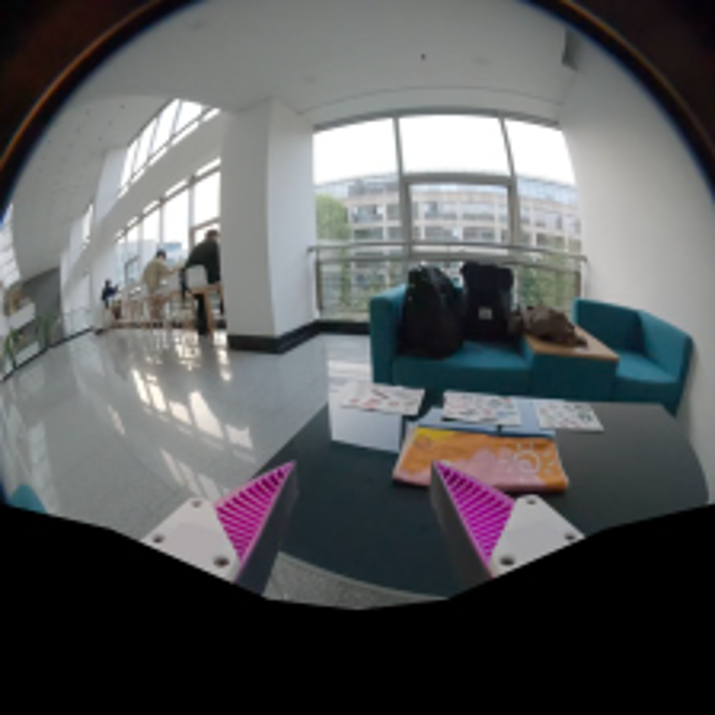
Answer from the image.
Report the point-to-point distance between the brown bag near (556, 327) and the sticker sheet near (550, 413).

55.7 cm

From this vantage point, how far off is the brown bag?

96.9 cm

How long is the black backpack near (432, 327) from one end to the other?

37.2 cm

